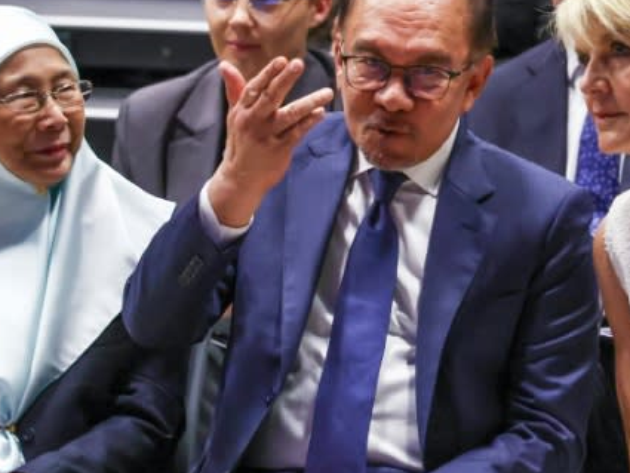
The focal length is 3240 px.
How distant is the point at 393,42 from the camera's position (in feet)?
16.2

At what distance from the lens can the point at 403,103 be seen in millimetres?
4920

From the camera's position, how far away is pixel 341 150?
5.19 m

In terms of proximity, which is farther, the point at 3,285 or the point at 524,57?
the point at 524,57

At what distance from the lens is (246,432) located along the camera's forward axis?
4970mm

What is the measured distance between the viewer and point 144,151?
6835 millimetres

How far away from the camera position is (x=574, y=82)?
6696 millimetres

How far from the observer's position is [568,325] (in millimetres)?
4978

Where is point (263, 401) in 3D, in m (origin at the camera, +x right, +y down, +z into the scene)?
(-0.08, 0.25, 4.97)

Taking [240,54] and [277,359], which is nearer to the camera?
[277,359]

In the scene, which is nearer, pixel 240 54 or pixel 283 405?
pixel 283 405

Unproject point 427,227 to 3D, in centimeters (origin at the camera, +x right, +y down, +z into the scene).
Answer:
(18, -1, 508)

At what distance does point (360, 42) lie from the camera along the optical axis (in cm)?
498

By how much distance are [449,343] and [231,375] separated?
351 millimetres

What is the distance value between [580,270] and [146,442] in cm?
78

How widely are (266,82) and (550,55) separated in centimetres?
227

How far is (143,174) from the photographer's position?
22.4 feet

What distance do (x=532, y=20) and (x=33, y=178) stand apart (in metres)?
2.58

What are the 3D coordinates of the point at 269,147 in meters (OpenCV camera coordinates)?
(-0.07, -0.13, 4.62)

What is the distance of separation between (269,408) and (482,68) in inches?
25.9

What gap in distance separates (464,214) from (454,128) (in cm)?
18
